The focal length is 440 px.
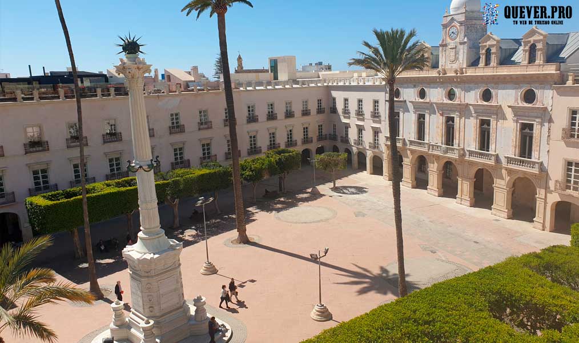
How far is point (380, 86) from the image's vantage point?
46.1 meters

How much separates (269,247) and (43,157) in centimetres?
1899

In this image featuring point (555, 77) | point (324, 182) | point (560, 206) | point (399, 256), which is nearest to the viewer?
point (399, 256)

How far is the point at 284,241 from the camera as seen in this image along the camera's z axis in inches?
1215

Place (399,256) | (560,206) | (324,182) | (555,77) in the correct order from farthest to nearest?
(324,182) → (560,206) → (555,77) → (399,256)

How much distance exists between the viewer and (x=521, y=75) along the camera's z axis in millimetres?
31156

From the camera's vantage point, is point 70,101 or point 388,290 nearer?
point 388,290

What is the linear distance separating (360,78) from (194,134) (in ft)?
63.3

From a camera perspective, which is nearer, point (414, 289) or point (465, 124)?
point (414, 289)

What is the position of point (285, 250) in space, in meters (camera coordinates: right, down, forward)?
(-0.25, 5.25, 29.33)

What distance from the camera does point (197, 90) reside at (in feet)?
143

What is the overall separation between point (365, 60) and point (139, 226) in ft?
75.6

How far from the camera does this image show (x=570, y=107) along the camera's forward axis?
28500 millimetres

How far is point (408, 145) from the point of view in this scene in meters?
42.7

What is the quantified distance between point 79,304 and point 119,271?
4211 millimetres

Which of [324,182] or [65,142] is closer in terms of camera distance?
[65,142]

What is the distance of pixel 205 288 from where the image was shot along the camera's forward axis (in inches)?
953

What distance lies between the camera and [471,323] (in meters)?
14.6

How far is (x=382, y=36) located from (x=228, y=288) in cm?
1517

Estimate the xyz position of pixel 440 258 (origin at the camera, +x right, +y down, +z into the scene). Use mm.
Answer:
(9408, 5424, 27312)

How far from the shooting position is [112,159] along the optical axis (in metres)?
37.6

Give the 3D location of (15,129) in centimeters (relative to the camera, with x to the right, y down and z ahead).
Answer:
(-2014, -309, 3225)

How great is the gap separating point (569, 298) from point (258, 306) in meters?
13.3
